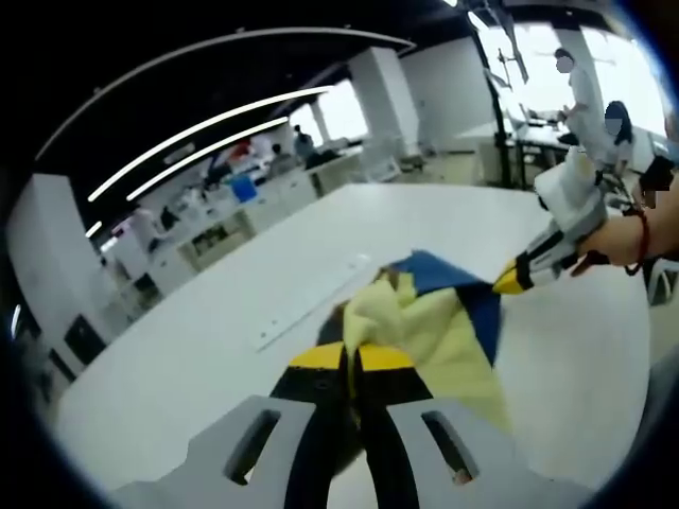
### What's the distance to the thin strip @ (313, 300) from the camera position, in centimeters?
roughly 41.4 centimeters

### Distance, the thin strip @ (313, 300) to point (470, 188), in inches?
roughly 23.0 inches

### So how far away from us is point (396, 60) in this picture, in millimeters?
roughly 3236 millimeters

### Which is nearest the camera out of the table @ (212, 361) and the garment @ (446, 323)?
the garment

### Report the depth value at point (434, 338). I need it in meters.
roughly 0.242 meters

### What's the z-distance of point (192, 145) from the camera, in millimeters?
roughly 4437 millimeters

